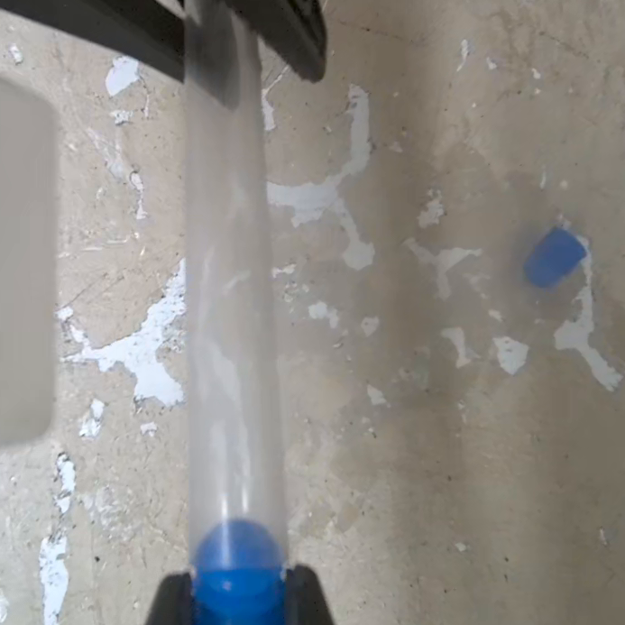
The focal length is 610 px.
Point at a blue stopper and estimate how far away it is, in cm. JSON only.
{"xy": [241, 573], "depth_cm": 8.5}
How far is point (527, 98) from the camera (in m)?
0.258
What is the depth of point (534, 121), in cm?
25.8
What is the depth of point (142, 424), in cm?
23.7
